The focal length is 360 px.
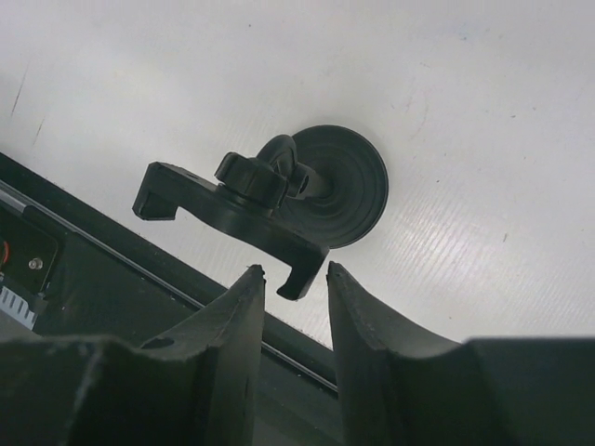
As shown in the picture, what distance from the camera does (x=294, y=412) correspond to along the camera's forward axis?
354 mm

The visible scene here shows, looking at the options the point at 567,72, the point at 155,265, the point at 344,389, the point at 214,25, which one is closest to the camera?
the point at 344,389

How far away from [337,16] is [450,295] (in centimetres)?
27.0

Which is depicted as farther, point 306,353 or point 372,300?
point 306,353

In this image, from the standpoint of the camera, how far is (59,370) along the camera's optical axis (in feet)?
0.106

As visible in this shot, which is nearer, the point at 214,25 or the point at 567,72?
the point at 567,72

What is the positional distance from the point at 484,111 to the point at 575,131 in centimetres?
7.1

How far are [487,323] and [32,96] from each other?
0.519 metres

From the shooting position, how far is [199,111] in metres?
0.356

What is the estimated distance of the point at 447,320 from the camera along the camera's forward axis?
12.69 inches

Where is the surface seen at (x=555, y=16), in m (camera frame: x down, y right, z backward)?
(-0.170, 0.207, -0.290)

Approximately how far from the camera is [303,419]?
352 mm

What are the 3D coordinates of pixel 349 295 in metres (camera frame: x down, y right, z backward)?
(0.019, 0.015, -0.105)

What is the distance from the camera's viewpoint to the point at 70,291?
0.398 m

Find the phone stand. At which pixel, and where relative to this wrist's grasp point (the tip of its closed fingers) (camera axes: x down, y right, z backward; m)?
(339, 181), offset (-0.058, 0.037, -0.170)

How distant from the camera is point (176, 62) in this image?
1.173ft

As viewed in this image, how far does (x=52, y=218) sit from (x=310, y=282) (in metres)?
0.386

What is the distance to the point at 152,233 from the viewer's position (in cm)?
37.6
